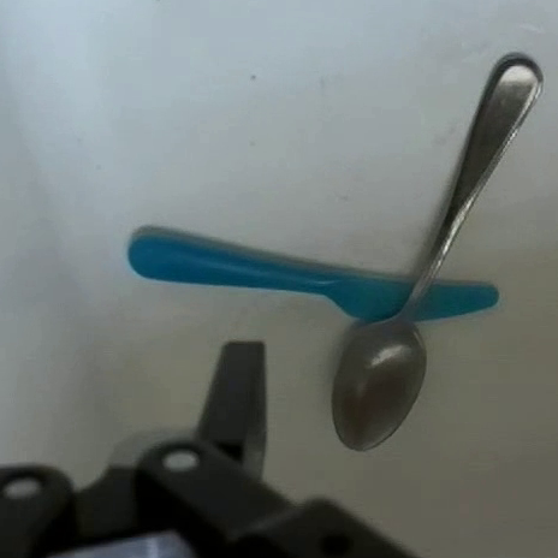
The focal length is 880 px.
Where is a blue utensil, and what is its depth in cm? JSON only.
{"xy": [177, 257], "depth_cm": 40.1}
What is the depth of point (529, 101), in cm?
39.4
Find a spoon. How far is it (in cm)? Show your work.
Position in the image: (380, 372)
Edges: (349, 448), (505, 57)
Apparent size = √((505 − 349)² + (448 − 57)²) = 421 px
Real size ≈ 19.5 cm
Distance = focal length × real size ÷ apparent size = 880 × 19.5 ÷ 421 = 40.8 cm
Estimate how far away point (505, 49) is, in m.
0.39
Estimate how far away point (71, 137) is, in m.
0.39
